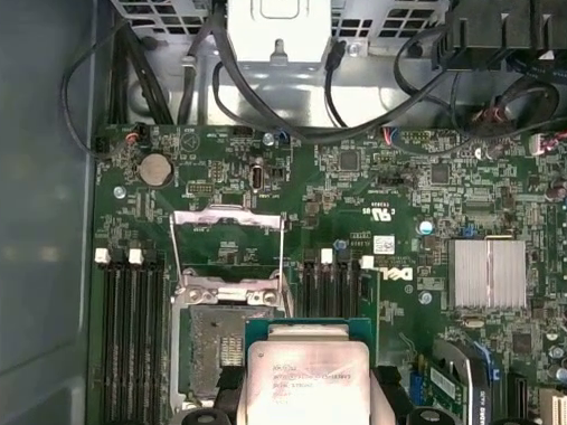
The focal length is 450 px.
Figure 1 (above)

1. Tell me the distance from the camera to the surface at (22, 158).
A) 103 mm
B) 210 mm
B)
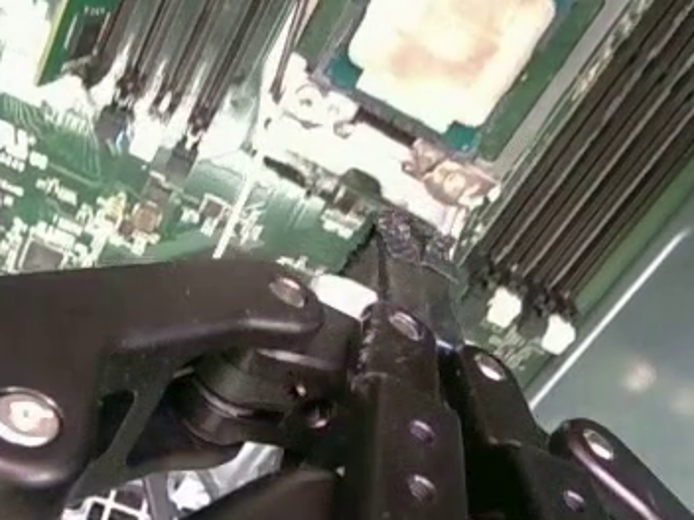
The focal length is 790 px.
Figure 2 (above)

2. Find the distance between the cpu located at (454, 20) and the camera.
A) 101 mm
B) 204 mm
B)
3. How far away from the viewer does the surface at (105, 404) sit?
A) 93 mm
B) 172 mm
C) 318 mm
A)
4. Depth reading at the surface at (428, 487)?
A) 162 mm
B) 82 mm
B)
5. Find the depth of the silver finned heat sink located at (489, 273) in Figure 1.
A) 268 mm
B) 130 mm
A)
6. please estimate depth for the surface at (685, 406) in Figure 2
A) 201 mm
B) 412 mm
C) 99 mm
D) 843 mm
A)
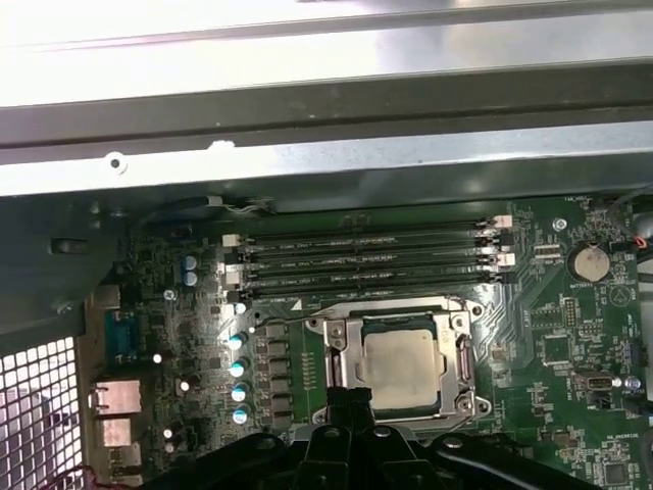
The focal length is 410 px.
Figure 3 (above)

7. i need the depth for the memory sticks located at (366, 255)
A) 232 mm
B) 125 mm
A)
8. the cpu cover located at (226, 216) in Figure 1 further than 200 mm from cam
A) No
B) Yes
B)
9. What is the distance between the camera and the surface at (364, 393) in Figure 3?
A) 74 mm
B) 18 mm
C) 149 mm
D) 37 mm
C)
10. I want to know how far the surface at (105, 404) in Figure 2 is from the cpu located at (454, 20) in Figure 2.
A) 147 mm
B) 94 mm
A)
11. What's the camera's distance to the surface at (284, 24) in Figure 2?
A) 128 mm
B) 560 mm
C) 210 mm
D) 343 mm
C)
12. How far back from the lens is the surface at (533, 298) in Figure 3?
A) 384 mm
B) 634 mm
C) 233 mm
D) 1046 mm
C)
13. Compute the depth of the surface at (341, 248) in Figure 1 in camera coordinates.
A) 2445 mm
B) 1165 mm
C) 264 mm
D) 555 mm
C)
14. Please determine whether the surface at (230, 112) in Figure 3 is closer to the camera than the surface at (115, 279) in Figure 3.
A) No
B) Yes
B)
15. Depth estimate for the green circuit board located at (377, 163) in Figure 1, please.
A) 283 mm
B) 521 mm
A)
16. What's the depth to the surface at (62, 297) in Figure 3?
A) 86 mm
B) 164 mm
B)
